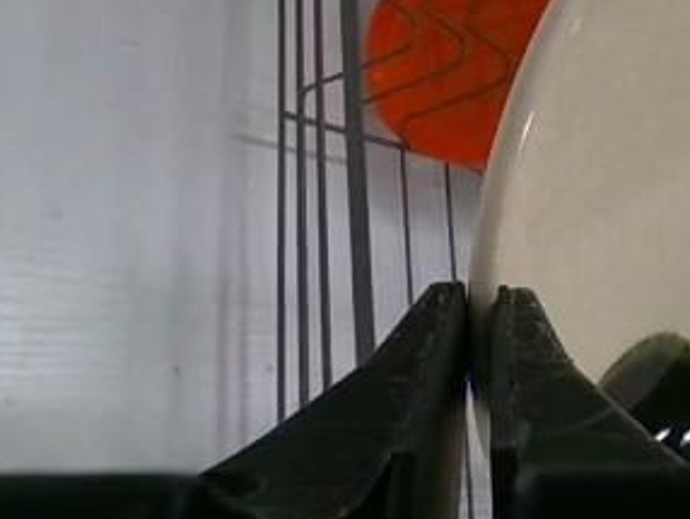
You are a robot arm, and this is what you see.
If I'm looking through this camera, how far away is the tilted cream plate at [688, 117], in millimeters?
I'd say 183 mm.
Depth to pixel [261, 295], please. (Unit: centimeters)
Roughly 44.3 cm from the viewpoint.
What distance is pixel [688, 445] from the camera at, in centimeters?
Around 20.9 cm.
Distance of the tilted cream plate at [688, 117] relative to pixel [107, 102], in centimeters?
It comes to 29.6 cm.
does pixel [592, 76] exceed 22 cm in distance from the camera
No.
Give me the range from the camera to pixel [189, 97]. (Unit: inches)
About 17.6 in.
